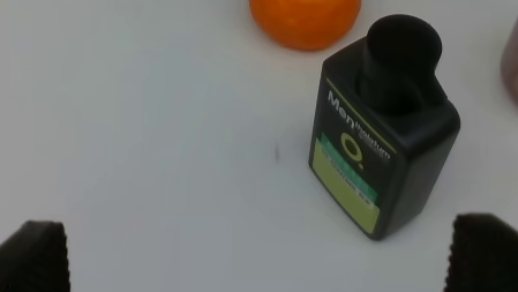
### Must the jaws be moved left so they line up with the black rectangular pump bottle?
nope

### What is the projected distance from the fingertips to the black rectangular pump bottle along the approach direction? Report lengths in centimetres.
That'd be 17.9 centimeters.

